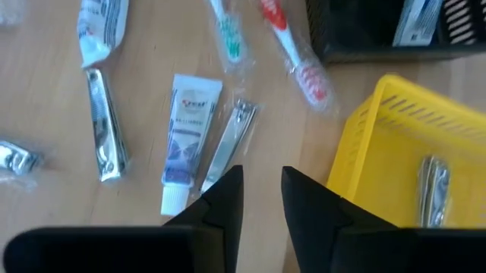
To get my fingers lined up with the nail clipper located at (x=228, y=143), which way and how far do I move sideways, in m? 0.021m left.
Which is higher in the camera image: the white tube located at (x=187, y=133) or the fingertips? The white tube located at (x=187, y=133).
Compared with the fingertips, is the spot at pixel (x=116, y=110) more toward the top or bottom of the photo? Top.
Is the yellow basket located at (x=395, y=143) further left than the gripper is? No.
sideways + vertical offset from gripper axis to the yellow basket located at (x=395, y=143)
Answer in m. 0.115m right; 0.021m down.
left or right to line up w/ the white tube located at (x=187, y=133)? Left.
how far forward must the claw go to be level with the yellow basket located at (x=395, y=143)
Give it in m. About 0.090m.
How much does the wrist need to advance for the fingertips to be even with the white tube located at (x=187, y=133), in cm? About 6.2cm.
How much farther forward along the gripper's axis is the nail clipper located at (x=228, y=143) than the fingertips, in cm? About 7.0cm.
